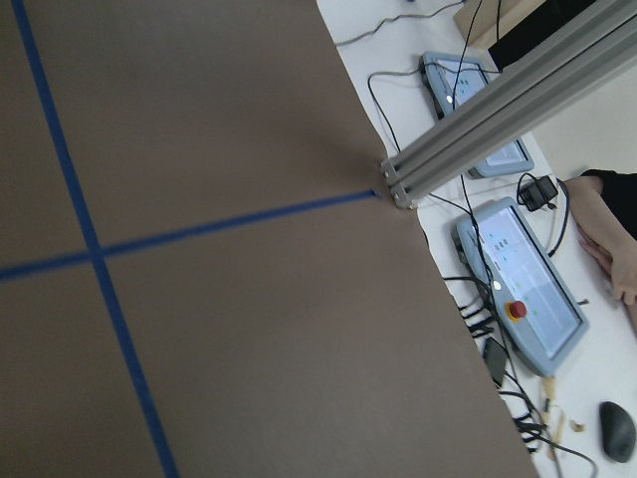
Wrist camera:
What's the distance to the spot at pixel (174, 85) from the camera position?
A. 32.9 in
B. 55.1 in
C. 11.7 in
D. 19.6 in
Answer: D.
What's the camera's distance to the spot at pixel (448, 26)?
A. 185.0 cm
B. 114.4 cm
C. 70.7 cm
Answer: B.
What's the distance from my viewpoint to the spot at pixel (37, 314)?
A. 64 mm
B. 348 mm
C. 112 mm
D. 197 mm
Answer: B.
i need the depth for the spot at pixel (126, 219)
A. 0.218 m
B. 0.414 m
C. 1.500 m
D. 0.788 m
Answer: B.
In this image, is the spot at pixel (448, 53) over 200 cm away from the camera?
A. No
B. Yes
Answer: A.
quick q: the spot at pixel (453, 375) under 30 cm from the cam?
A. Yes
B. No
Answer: B.
